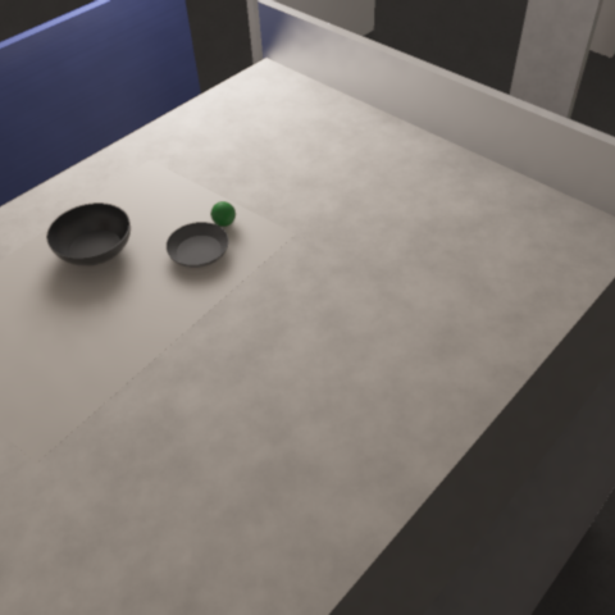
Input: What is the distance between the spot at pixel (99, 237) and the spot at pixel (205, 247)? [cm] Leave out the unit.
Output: 17.8
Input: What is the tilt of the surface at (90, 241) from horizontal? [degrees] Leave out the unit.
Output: 0
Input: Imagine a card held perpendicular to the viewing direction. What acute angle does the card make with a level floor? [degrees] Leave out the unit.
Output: 42
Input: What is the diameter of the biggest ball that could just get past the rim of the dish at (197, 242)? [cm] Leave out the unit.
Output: 9.8
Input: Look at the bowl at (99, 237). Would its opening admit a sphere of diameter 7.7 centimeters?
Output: yes
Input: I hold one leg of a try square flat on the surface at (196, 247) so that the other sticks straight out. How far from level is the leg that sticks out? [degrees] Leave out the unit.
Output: 90
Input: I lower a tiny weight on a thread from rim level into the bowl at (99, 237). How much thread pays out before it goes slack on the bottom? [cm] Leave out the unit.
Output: 3.8
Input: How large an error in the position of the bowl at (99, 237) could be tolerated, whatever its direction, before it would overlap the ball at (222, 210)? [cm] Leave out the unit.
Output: 12.8
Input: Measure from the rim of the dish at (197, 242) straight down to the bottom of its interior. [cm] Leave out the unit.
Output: 1.8
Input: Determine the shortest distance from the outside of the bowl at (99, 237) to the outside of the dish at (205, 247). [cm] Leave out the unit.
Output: 5.7
